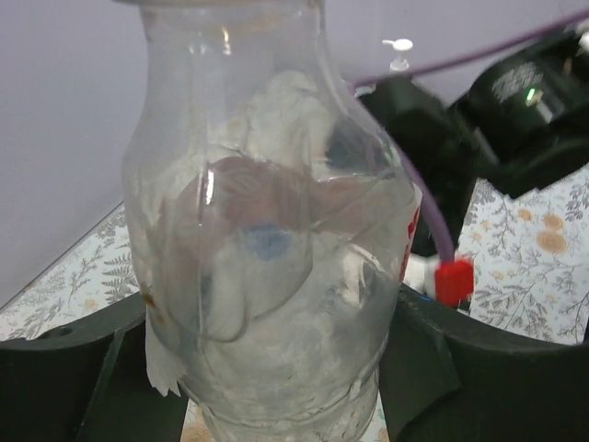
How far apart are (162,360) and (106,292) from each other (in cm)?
53.1

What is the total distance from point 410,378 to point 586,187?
2.244 feet

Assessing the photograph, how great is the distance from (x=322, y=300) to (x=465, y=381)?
0.105 ft

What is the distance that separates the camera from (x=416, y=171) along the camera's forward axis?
23.5 cm

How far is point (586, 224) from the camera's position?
54.3 cm

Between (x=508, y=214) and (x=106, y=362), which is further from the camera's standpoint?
(x=508, y=214)

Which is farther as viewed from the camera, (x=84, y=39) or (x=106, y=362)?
(x=84, y=39)

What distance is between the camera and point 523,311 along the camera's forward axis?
0.473m

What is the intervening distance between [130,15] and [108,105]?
0.141 metres

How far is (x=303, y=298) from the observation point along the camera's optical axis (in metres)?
0.080

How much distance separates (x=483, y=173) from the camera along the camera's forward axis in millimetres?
233

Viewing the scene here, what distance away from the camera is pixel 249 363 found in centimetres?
7.9

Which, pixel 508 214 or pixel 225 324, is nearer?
pixel 225 324

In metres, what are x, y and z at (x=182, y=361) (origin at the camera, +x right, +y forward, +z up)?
(-0.024, 0.083, -0.032)

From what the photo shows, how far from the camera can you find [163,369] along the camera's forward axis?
87mm

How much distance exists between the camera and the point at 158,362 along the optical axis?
0.085 meters

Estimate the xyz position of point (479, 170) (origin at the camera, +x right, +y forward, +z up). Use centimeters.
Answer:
(12.6, 23.6, 3.5)

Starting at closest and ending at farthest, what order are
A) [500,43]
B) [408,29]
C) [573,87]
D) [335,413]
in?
[335,413], [573,87], [500,43], [408,29]

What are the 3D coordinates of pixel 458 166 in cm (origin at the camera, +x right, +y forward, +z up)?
(11.6, 24.3, 3.9)

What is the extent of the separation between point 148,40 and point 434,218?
21.94 inches

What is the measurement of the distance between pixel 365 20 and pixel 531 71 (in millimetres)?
612

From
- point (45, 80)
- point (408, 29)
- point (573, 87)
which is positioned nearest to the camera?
point (573, 87)

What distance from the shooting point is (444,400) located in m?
0.071
